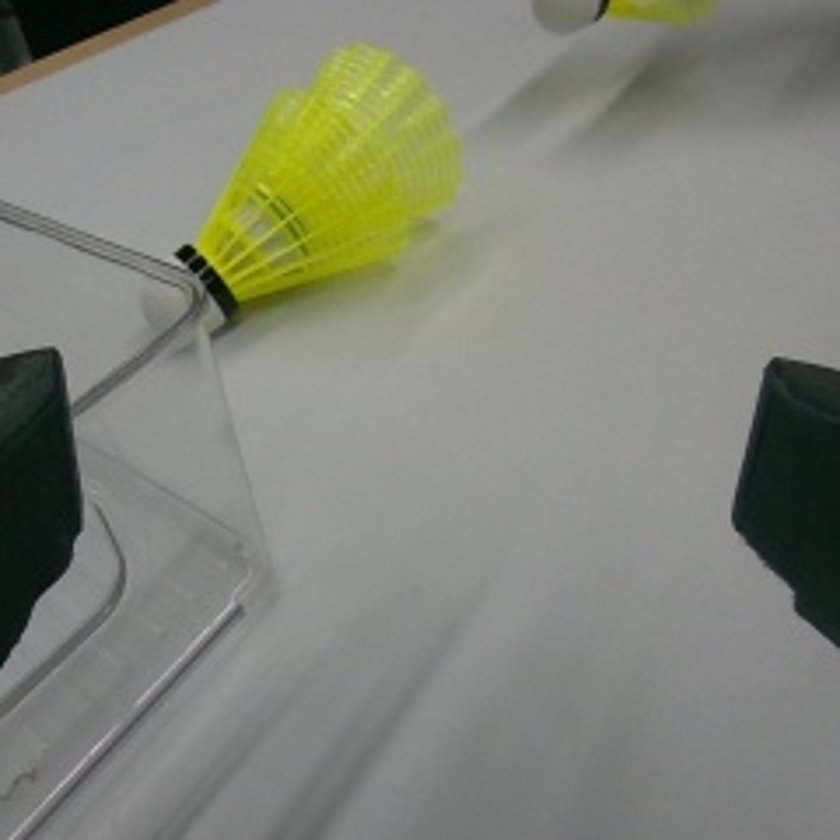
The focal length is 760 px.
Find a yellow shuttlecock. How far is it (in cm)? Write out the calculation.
Pixel: (351, 166)
Edges: (262, 115), (374, 263)
Apparent span = √((374 - 262)² + (263 - 115)²) = 186 px
True span ≈ 6.2 cm
Distance from the camera = focal length · true span / apparent span = 760 · 6.2 / 186 = 25.3 cm
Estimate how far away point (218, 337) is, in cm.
24.9
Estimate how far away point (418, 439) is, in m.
0.206
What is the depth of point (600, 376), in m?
0.216
